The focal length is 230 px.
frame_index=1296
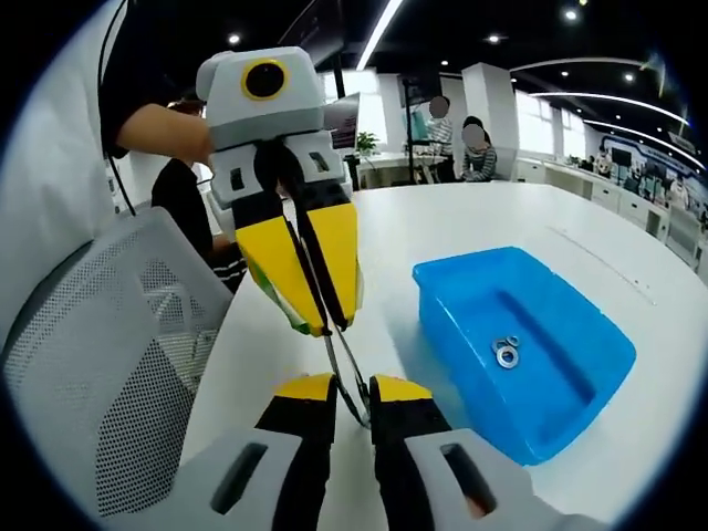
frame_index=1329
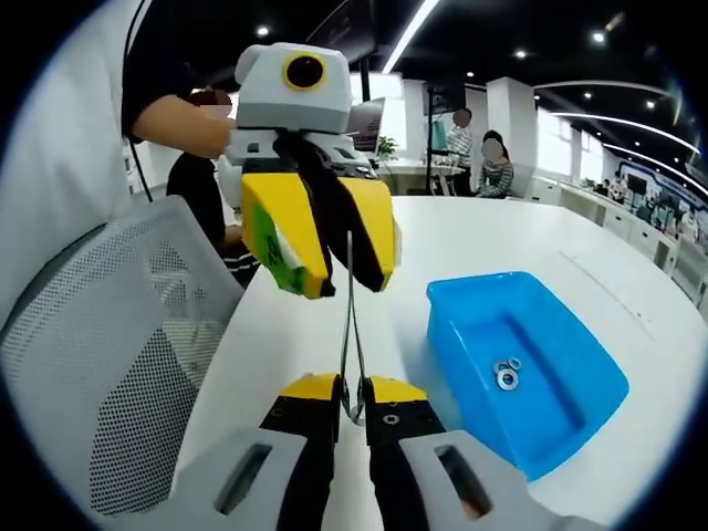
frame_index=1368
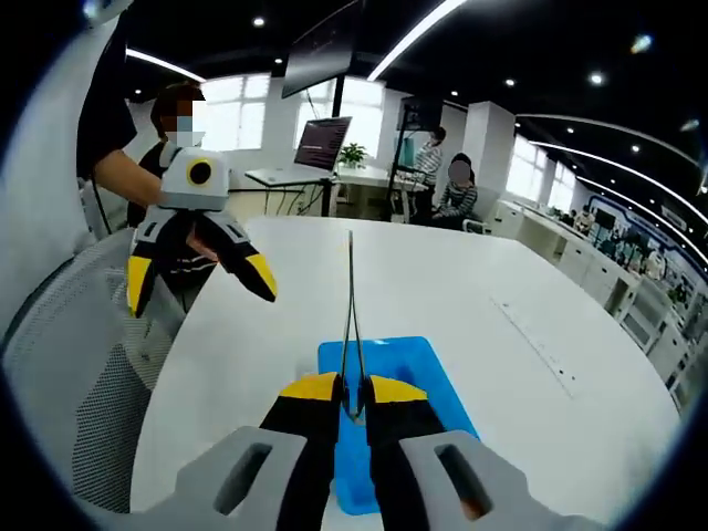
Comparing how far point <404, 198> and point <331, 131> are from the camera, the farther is point <404, 198>.
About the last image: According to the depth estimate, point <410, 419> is 6.9 cm from the camera.
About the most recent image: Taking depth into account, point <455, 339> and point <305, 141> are 99.3 cm apart.
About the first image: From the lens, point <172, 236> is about 21.7 cm away.
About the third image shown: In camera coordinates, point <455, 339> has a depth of 32.7 cm.
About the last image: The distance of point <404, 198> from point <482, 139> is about 251.0 cm.
